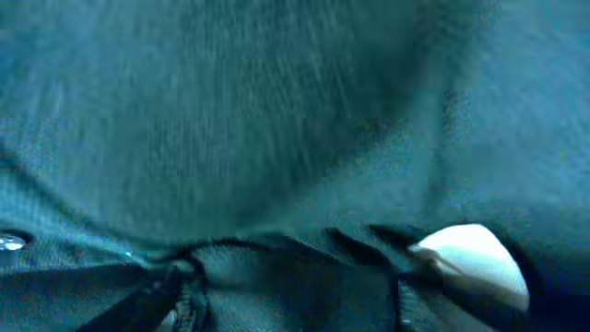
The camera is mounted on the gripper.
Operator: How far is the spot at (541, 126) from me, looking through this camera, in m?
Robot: 0.067 m.
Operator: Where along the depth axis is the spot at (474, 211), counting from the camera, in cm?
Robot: 7.9 cm.
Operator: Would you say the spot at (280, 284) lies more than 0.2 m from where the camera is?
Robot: No.
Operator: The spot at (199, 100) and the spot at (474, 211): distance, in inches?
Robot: 3.2 in.
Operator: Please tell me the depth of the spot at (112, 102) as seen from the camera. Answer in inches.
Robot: 3.4 in.
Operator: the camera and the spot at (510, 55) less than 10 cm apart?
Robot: Yes.
